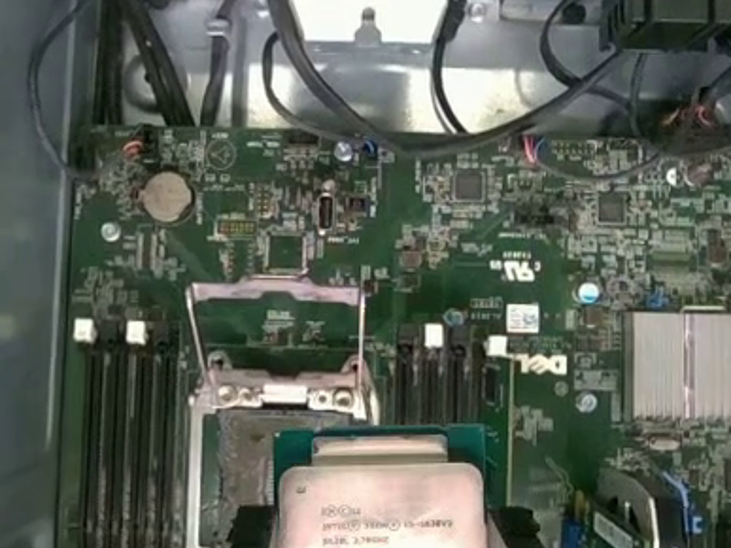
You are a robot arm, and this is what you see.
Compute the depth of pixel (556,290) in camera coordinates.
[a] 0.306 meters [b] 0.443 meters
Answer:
[a]
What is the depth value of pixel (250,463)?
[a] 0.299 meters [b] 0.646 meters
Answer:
[a]
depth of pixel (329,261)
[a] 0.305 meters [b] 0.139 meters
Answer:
[a]
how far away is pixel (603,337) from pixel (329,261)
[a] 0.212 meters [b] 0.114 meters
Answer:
[b]
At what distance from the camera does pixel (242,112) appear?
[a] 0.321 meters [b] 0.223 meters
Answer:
[a]
